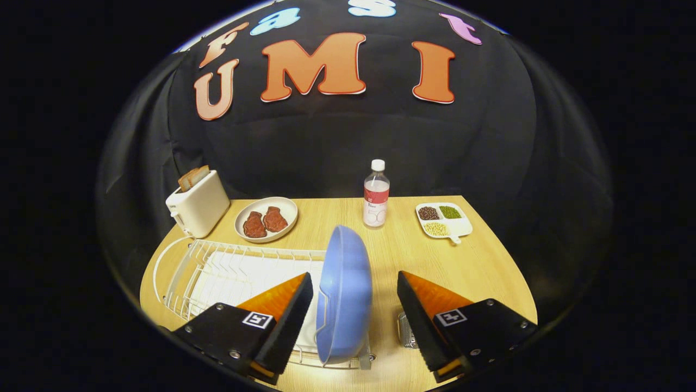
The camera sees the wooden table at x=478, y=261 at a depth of 32 centimeters.
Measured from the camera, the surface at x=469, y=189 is 62 centimeters away.
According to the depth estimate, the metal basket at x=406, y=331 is 19 centimeters from the camera.
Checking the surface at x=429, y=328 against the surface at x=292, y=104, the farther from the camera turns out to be the surface at x=292, y=104.
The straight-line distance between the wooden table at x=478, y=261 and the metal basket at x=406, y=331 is 26 centimeters.
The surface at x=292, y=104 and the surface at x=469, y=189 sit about 75 centimeters from each other.
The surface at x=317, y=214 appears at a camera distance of 51 centimeters.
